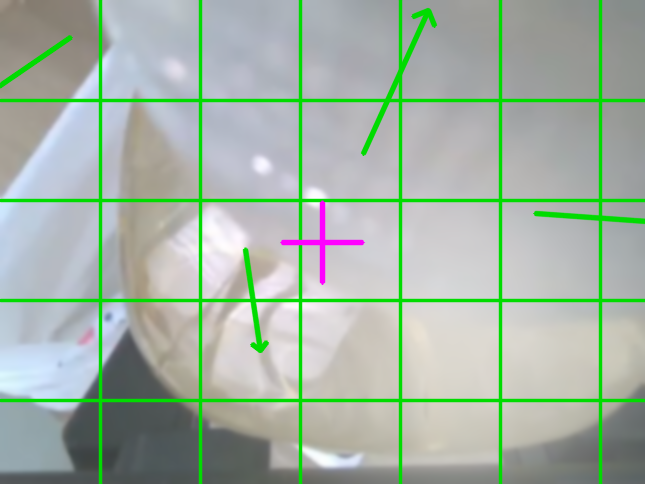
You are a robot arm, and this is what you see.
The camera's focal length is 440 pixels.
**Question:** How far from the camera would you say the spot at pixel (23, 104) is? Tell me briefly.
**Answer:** The depth is 49.5 centimeters.

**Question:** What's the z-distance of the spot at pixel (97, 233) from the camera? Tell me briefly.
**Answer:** 39.0 centimeters or so.

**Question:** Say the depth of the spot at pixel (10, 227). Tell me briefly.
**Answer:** Somewhere near 30.1 centimeters.

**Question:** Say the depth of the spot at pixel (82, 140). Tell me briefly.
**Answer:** I'd estimate 33.9 centimeters.

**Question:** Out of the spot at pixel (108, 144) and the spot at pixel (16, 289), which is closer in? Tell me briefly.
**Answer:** Closer: the spot at pixel (16, 289)

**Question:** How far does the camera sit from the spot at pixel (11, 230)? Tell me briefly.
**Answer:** It's about 30.2 centimeters away.

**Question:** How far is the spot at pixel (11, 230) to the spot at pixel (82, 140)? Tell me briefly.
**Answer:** About 8.9 centimeters apart.

